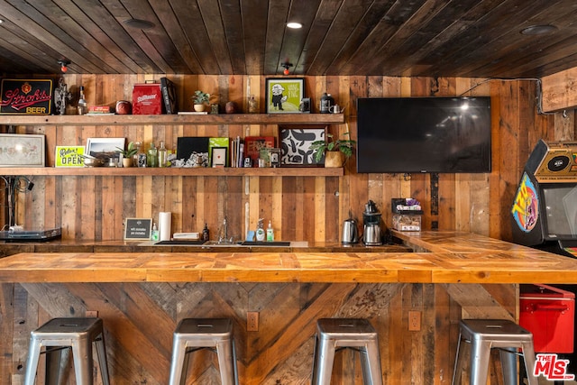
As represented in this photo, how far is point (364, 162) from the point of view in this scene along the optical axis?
4219 mm

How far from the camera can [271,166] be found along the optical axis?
410 cm

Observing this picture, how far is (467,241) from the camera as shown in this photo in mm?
3311

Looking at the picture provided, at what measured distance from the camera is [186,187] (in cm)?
428

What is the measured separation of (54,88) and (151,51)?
4.38 ft

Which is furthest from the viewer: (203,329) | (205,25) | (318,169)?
(318,169)

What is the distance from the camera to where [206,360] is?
7.80 feet

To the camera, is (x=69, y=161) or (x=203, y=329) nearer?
(x=203, y=329)

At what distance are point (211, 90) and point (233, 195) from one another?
41.5 inches

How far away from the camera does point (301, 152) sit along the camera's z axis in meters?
4.27

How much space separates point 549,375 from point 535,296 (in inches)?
19.5

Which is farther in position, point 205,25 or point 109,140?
point 109,140

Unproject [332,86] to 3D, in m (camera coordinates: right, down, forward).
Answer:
(0.43, -1.05, 4.28)

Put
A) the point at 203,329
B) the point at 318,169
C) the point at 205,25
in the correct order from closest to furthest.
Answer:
the point at 203,329
the point at 205,25
the point at 318,169

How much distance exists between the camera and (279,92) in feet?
13.9

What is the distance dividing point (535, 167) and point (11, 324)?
3.88 meters

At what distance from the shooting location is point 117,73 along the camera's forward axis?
4230 millimetres

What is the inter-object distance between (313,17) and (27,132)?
312 centimetres

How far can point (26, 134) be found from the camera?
4.21m

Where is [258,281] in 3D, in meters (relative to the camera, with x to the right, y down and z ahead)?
(-0.14, 0.43, 2.08)

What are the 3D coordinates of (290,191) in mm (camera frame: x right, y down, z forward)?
(22, -9, 4281)

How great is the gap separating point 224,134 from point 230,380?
2715 mm

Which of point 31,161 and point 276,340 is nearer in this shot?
point 276,340
